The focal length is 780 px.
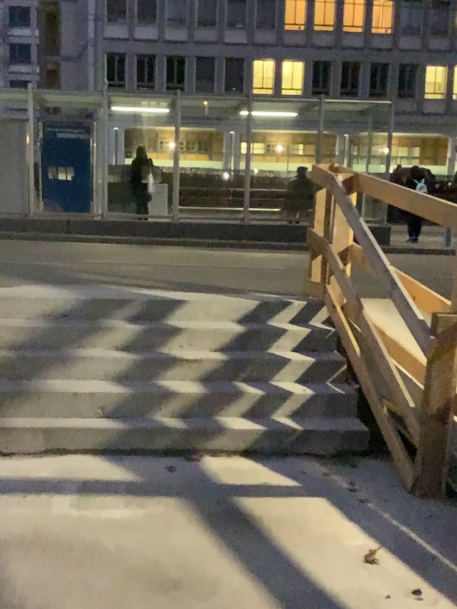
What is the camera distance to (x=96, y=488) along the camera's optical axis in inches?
165

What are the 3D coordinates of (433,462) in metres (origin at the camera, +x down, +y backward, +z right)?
(0.84, -4.20, 1.09)

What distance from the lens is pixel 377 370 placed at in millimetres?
4925

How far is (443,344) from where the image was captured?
4.07 m

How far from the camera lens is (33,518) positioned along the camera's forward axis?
3735mm

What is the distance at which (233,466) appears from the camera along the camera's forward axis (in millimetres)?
4668

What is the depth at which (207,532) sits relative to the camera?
367 centimetres

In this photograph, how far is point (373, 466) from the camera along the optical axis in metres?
4.77

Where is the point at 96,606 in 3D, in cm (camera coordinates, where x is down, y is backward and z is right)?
(114, -290, -50)

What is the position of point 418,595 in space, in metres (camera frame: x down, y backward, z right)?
(1.16, -3.14, 0.76)

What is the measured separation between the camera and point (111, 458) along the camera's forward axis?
4.68m

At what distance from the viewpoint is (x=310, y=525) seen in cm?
383
